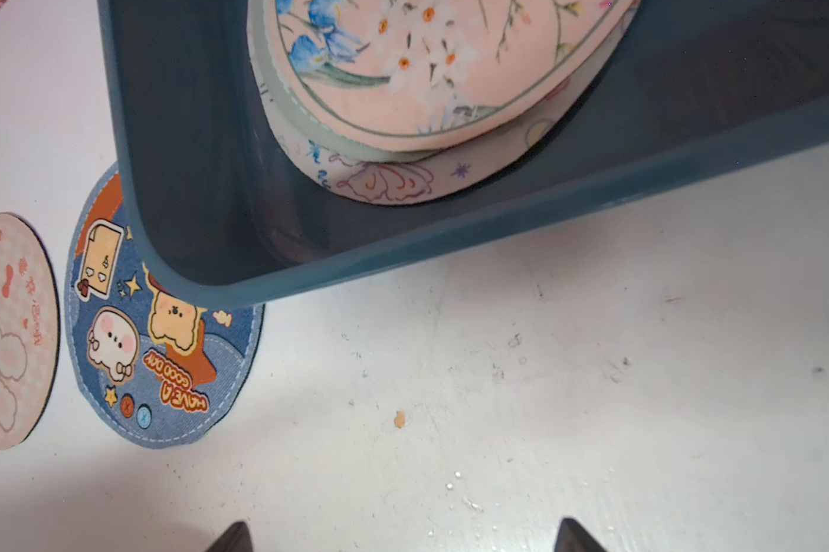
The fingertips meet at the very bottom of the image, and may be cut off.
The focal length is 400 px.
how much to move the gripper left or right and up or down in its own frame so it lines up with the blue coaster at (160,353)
left by 6.1 inches / down by 1.6 inches
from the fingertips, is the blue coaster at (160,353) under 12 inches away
yes
